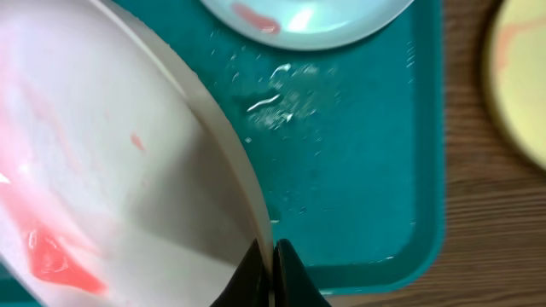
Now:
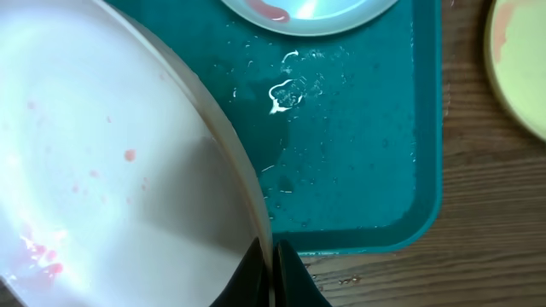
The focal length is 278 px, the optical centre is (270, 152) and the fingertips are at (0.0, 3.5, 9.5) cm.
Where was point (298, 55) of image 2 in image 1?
[288, 70]
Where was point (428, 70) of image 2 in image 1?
[428, 92]
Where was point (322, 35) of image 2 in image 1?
[315, 49]
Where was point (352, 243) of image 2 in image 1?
[346, 282]
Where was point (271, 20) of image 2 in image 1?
[260, 30]
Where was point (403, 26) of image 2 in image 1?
[401, 45]
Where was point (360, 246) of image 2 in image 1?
[355, 285]
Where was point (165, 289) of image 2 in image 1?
out of view
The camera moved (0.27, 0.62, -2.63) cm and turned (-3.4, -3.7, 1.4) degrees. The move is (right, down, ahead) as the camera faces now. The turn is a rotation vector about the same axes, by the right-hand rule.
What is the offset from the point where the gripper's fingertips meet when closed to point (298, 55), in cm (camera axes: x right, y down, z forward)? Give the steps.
In image 1: (288, 70)
Lens distortion: small
Without the rotation = (288, 70) rotated by (3.4, 3.7, -1.4) degrees = (304, 51)
Parallax in x = 304 - 298 = 6 px, too small to triangulate
Depth by eye: about 23.1 cm
Right of the camera = (x - centre x) * depth / focal length = (298 - 270) * 23.1 / 278 = 2.3 cm
Down from the camera = (y - centre y) * depth / focal length = (55 - 152) * 23.1 / 278 = -8.1 cm
Offset = (right, down, depth) - fingertips = (2.3, -8.1, 23.1) - (0.0, 3.5, 9.5) = (2.3, -11.6, 13.6) cm
Would closing now pinch that exact spot? no
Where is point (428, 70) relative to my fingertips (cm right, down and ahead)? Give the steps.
In image 1: (428, 92)
Lens distortion: small
Without the rotation = (428, 92) rotated by (3.4, 3.7, -1.4) degrees = (454, 67)
Parallax in x = 454 - 428 = 26 px
Pixels from centre = 454 - 270 = 184 px
Depth = (focal length * move right - pixels from centre * move ahead) / parallax = (278 * 0.27 - 184 * (-2.63)) / 26 = (75.06 - (-483.92)) / 26 = 558.98 / 26 = 21.5 cm
Right of the camera: about 12.4 cm
Down from the camera: about -6.4 cm
Offset = (right, down, depth) - fingertips = (12.4, -6.4, 21.5) - (0.0, 3.5, 9.5) = (12.4, -9.9, 12.0) cm
Would closing now pinch that exact spot? no
